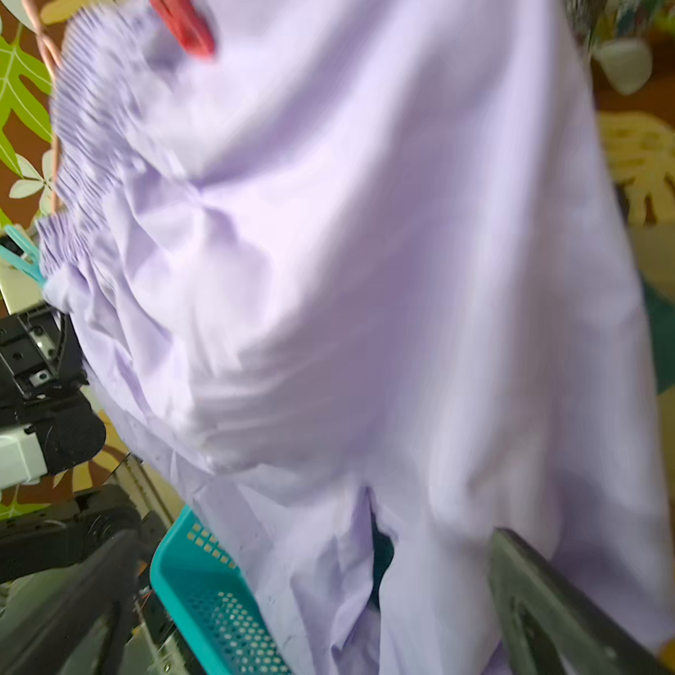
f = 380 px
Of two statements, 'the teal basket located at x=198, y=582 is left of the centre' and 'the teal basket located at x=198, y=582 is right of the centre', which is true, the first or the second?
The first.
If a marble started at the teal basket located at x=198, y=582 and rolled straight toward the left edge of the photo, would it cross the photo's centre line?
No.
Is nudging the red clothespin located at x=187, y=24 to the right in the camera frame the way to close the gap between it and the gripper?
Yes.
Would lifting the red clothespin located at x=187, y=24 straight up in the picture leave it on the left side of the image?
Yes.
